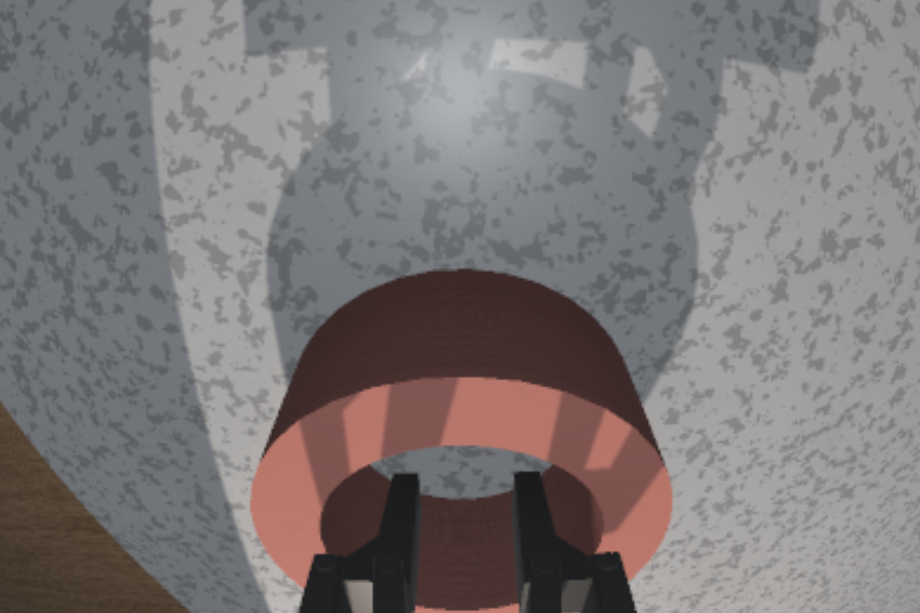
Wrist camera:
Prompt: Horizontal alignment with point (244, 541) requires moving which way, left or right?
Response: Should be left.

Prompt: Let me know if point (614, 274) or point (83, 121) is nearer to the fingertips.
Response: Point (614, 274) sits closer.

Prompt: The roll of tape at (461, 390) closer than 4.7 in to the fingertips?
Response: yes

